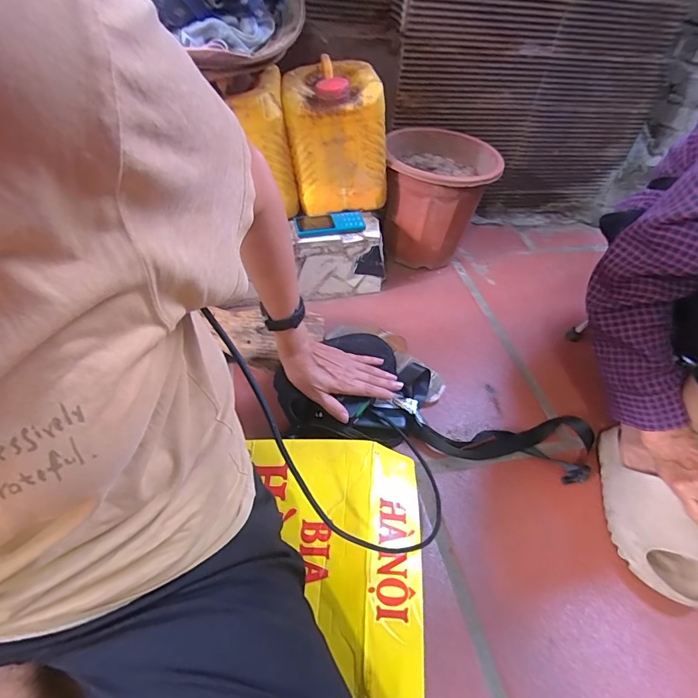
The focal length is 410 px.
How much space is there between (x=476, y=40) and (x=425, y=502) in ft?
2.869

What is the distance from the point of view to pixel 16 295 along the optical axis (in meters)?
0.146

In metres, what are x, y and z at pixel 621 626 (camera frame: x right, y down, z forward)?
(0.316, 0.322, 0.474)

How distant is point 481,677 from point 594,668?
12.8cm

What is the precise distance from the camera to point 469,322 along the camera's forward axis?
0.817 m

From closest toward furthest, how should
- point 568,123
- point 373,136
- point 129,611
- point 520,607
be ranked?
point 129,611, point 520,607, point 373,136, point 568,123

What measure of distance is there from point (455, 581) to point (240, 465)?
298 millimetres

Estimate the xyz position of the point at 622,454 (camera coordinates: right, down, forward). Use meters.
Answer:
(0.391, 0.151, 0.586)

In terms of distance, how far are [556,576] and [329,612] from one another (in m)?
0.284

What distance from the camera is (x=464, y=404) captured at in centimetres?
67.1

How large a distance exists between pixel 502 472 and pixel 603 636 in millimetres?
206

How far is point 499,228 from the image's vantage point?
107.8cm

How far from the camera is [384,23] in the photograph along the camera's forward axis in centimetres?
82.1

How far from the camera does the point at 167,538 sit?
33.0 centimetres

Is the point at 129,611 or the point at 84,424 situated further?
the point at 129,611

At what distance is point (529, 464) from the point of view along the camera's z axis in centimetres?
60.4

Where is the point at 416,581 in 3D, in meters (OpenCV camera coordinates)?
(0.071, 0.245, 0.432)

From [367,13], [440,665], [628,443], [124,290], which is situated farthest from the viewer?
[367,13]

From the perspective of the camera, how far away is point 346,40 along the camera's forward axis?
0.789 m

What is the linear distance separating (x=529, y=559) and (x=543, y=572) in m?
0.020

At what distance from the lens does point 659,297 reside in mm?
490

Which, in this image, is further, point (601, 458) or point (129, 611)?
point (601, 458)

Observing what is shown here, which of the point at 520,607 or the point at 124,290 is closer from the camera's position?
the point at 124,290
